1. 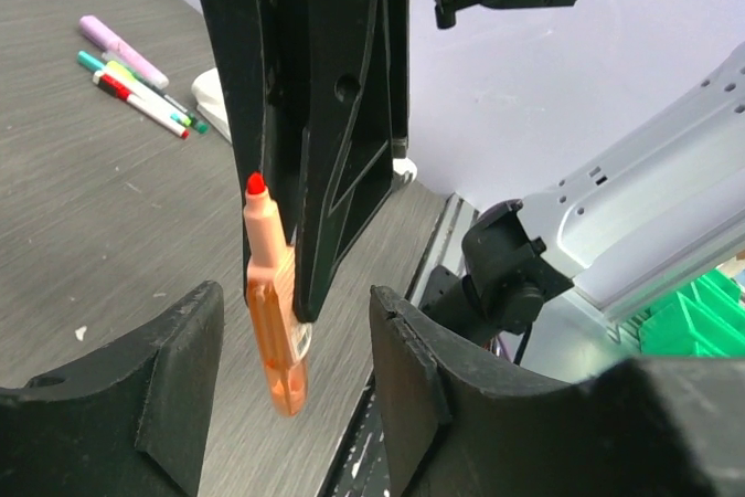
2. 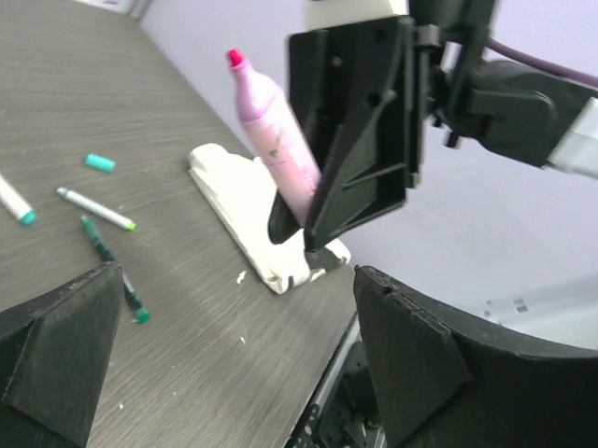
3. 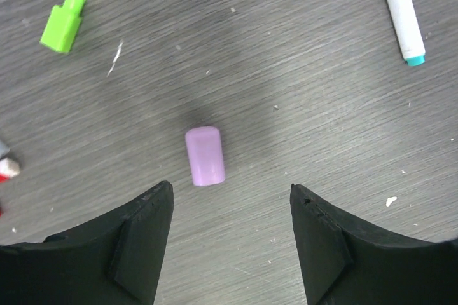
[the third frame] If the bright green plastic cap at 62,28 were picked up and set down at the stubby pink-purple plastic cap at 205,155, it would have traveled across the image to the right.
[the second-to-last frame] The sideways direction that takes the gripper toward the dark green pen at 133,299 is left.
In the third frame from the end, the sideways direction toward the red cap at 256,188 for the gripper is left.
